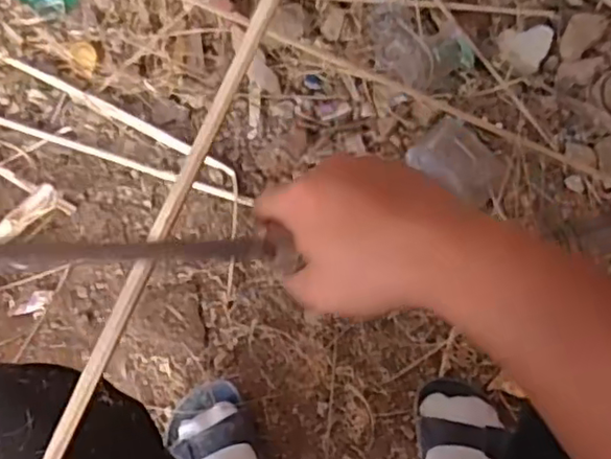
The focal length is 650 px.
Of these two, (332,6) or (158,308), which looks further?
(332,6)

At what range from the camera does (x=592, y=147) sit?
87.8cm

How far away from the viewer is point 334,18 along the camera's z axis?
95.8 centimetres

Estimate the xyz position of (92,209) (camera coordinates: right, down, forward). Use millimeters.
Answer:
(-285, -23, 890)

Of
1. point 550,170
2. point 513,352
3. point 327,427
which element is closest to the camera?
point 513,352

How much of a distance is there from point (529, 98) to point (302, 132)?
0.32 m

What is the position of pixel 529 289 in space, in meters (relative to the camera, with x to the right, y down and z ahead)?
(0.104, 0.028, 0.296)

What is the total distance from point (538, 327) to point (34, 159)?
2.640 feet

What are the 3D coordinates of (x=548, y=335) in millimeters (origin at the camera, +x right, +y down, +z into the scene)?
(114, 50, 295)

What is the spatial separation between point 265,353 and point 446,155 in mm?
345

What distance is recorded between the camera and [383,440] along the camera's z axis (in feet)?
2.46

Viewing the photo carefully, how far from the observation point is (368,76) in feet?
3.04

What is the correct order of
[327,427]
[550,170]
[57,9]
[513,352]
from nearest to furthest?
1. [513,352]
2. [327,427]
3. [550,170]
4. [57,9]

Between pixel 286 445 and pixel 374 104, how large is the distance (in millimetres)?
475

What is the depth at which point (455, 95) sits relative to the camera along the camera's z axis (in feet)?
3.05

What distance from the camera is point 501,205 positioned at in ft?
2.79

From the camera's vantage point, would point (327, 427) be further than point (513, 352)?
Yes

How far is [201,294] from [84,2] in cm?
45.4

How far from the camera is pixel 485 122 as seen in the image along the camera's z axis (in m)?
0.89

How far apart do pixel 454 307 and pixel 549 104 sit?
2.265 feet

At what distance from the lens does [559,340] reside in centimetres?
29.3

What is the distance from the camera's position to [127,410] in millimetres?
410

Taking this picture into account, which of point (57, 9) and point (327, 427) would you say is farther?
point (57, 9)
